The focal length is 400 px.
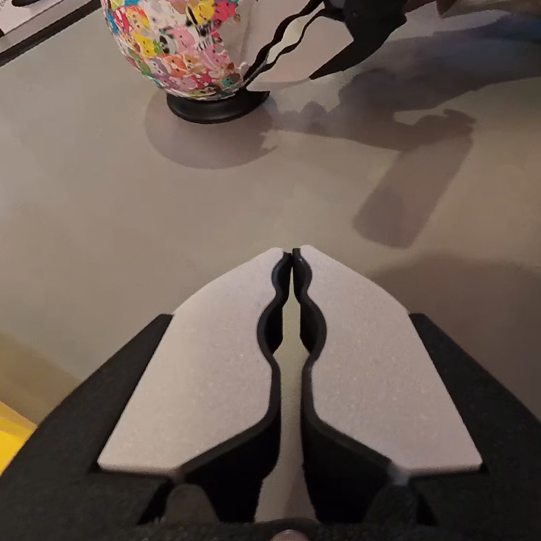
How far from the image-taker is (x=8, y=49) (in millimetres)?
437

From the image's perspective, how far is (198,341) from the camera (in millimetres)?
88

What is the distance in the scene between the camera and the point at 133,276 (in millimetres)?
266

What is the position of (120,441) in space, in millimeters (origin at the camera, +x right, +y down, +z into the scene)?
(-25, 29, 68)

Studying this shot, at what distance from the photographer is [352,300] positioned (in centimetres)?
9.9

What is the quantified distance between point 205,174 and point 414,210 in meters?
0.156

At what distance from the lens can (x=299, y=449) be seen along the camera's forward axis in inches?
7.75

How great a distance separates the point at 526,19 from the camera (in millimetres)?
362

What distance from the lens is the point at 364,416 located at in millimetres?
69

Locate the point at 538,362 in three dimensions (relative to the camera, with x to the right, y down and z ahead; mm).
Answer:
(145, 50, 202)

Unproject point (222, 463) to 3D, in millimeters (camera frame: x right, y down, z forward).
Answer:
(-7, 32, 65)

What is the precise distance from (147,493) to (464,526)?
46 millimetres

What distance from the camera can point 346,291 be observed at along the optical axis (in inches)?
4.01

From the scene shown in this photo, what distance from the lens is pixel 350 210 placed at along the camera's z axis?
0.272 m
